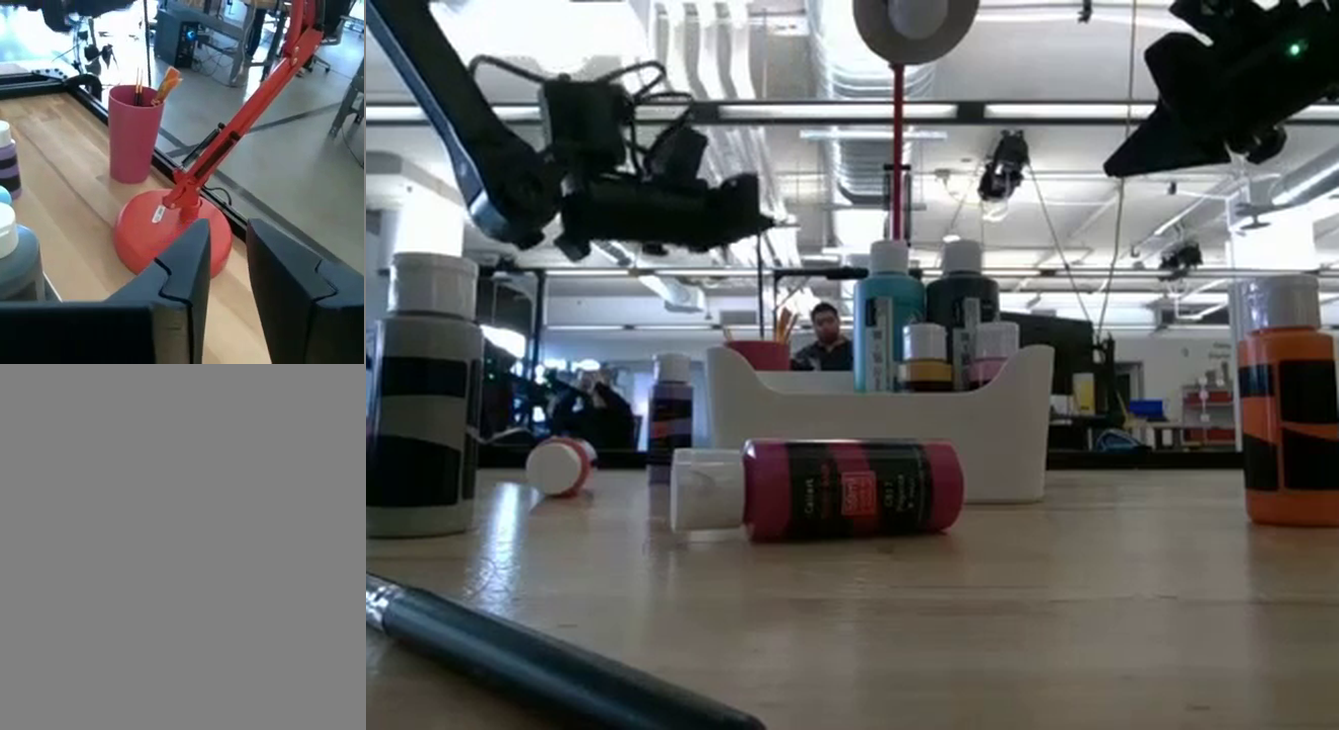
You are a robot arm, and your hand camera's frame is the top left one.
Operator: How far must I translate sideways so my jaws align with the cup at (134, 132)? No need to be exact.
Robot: 11cm left
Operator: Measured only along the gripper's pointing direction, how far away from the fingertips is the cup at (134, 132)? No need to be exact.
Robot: 35cm
